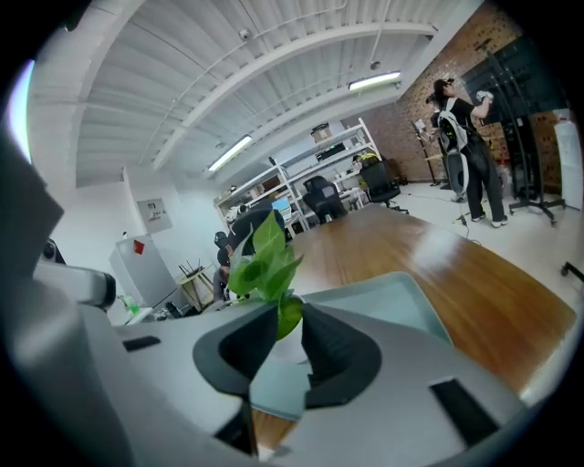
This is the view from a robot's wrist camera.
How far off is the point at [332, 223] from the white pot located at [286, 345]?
73.0 cm

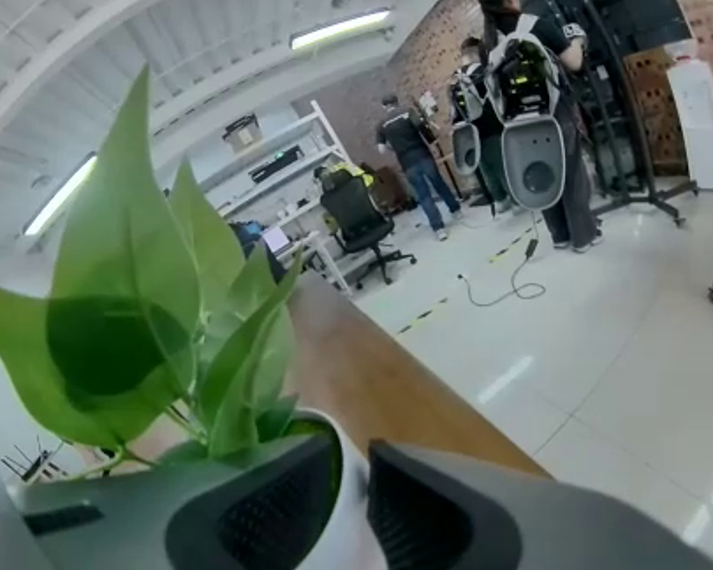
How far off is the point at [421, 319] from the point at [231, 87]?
329.6 cm

